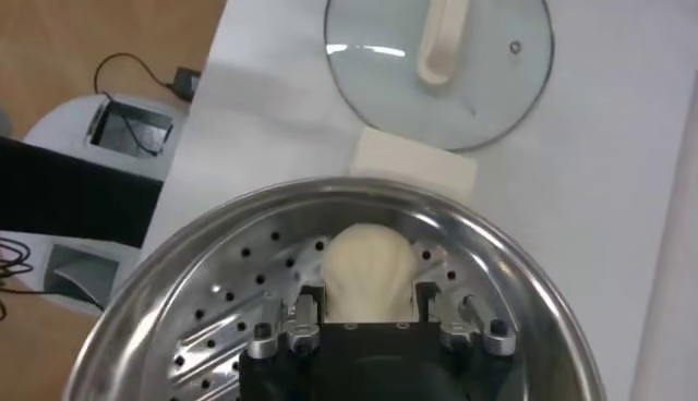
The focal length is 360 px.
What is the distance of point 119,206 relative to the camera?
79.2cm

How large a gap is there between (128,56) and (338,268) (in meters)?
1.31

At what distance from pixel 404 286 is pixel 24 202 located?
729 millimetres

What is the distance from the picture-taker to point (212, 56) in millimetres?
427

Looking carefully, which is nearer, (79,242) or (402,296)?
(402,296)

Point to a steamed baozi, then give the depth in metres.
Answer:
(368,272), 0.227 metres

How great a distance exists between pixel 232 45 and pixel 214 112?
3.35 inches

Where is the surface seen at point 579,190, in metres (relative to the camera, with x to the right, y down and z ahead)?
(0.261, -0.017, 0.414)

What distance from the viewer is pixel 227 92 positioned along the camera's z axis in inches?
16.63

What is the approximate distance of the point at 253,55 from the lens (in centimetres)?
42.7

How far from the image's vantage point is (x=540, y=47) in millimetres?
427

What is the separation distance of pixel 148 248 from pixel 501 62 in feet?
1.51

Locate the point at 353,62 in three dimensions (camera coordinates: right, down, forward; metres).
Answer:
(0.001, -0.166, 0.423)

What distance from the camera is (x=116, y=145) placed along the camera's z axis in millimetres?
949

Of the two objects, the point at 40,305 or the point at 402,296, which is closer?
the point at 402,296

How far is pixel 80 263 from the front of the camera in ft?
3.01

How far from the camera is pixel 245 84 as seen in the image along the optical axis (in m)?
0.42
